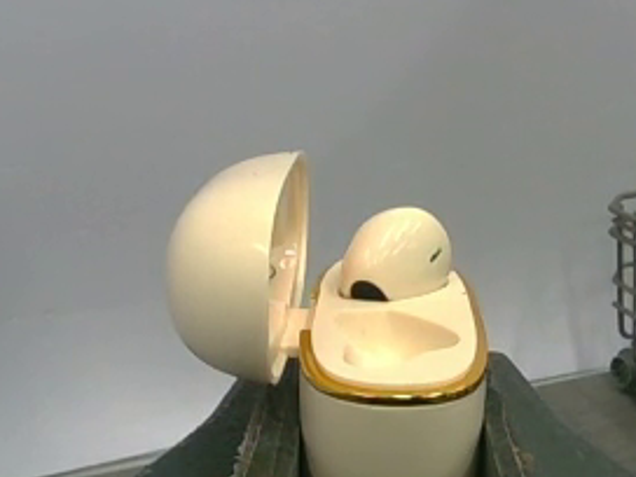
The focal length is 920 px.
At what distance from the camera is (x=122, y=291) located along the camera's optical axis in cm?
73.1

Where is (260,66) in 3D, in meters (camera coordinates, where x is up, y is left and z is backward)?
(0.128, 0.041, -0.694)

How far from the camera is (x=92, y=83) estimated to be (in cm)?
68.1

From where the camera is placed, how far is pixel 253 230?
10.5 cm

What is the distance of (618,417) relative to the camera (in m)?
0.699

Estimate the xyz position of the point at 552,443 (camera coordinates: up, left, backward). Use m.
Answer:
(-0.022, -0.026, -0.099)

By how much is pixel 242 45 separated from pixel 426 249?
0.582m

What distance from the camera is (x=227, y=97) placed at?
697mm

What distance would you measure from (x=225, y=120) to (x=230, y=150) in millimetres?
23

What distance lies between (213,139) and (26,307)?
19.3cm

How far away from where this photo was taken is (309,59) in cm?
69.7

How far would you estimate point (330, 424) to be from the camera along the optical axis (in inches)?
4.02

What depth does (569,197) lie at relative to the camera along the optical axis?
759 mm

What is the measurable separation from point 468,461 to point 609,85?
684mm

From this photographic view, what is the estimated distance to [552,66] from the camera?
72.5 centimetres

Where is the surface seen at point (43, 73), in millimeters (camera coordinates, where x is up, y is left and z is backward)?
(117, 193, -675)

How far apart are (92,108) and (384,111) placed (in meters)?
0.217
